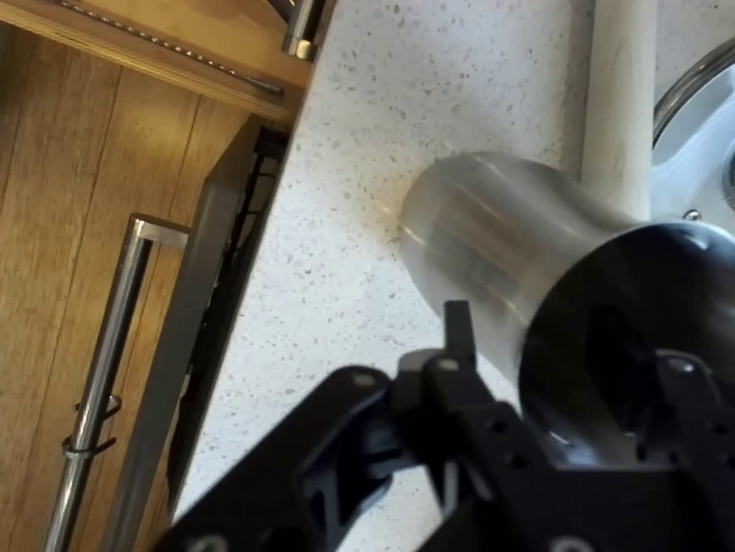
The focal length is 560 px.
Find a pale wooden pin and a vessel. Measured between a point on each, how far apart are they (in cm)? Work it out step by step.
Pale wooden pin: pixel (619, 115), depth ≈ 27.4 cm
Vessel: pixel (495, 223), depth ≈ 19.8 cm
Offset in the image plane ≈ 9.2 cm
Depth offset = 27.4 - 19.8 = 7.6 cm
Distance = sqrt(offset in the image plane^2 + depth offset^2) = sqrt(9.2^2 + 7.6^2) = 11.9 cm
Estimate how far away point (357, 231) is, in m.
0.290
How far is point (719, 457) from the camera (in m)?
0.089
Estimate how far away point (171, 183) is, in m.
1.116
